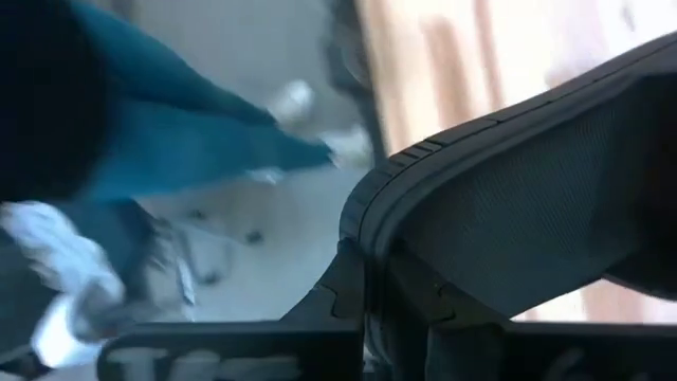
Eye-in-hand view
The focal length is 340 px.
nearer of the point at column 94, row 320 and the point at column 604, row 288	The point at column 604, row 288
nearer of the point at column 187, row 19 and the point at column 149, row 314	The point at column 149, row 314
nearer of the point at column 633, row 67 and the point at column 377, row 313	The point at column 377, row 313
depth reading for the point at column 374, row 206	9.9 cm
